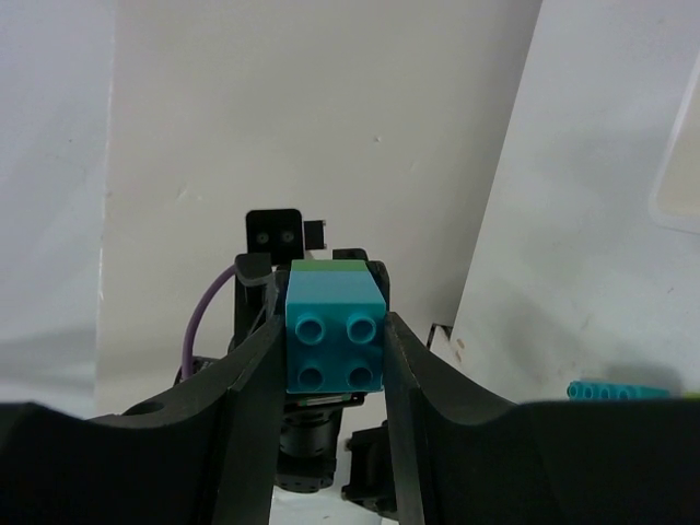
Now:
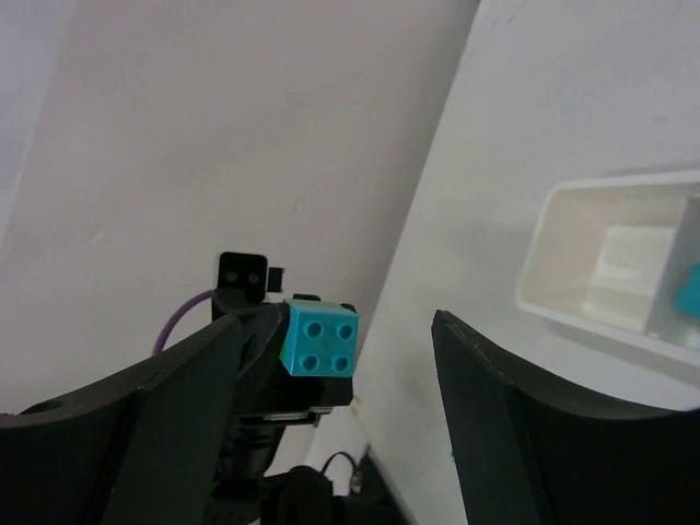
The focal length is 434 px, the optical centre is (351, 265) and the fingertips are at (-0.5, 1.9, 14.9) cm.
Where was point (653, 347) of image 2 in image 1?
out of view
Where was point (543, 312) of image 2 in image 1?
[686, 225]
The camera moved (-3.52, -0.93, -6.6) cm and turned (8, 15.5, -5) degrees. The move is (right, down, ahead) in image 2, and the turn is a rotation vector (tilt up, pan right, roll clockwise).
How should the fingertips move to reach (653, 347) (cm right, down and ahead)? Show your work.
Match in image 1: out of view, so can't triangulate
Depth ~ 21.6 cm
Right of the camera ~ 15.2 cm
Down from the camera ~ 4.1 cm
Offset = (right, down, depth) - fingertips = (15.2, 4.1, 21.6) - (-0.5, 1.9, 14.9) = (15.7, 2.2, 6.7) cm
Between the fingers? no
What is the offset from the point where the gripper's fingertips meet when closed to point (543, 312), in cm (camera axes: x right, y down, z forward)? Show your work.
Match in image 1: (686, 225)
Lens distortion: small, but there's too little parallax to triangulate reliably
Depth ~ 29.3 cm
Right of the camera = (x - centre x) * depth / focal length = (543 - 351) * 29.3 / 434 = 13.0 cm
Down from the camera = (y - centre y) * depth / focal length = (312 - 265) * 29.3 / 434 = 3.2 cm
Offset = (right, down, depth) - fingertips = (13.0, 3.2, 29.3) - (-0.5, 1.9, 14.9) = (13.5, 1.3, 14.4) cm
Between the fingers? no
